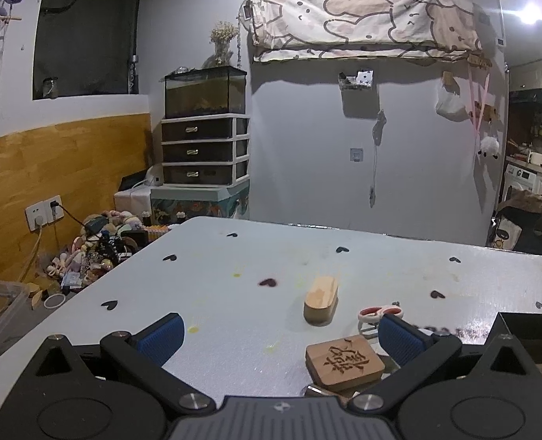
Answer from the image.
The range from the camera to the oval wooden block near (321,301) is 15.4 inches.
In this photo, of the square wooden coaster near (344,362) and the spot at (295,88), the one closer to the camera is the square wooden coaster near (344,362).
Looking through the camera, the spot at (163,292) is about 17.9 inches away.
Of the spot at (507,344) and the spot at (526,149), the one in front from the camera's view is the spot at (507,344).
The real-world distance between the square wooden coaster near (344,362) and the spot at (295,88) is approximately 44.0 inches.
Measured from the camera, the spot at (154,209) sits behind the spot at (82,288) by 14.7 inches.
